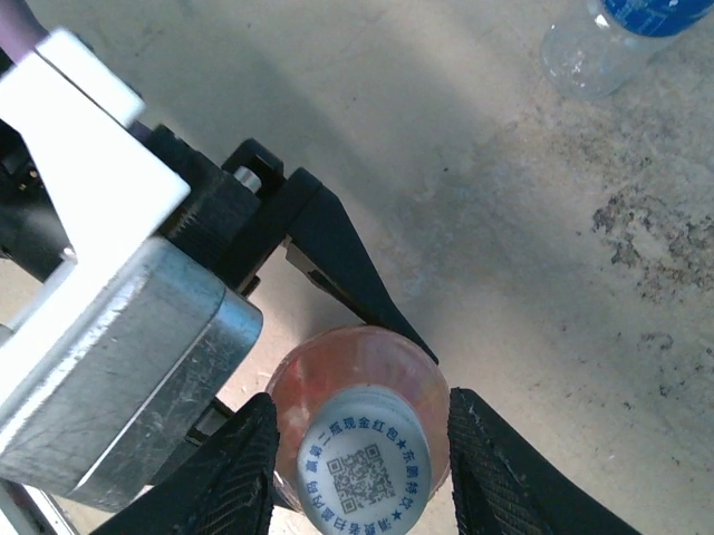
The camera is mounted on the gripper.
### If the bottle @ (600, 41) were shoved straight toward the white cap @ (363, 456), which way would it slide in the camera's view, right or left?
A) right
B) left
B) left

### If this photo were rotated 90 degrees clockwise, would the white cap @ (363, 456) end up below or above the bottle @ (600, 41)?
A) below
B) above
B) above

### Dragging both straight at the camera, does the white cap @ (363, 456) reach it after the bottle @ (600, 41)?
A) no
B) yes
A) no

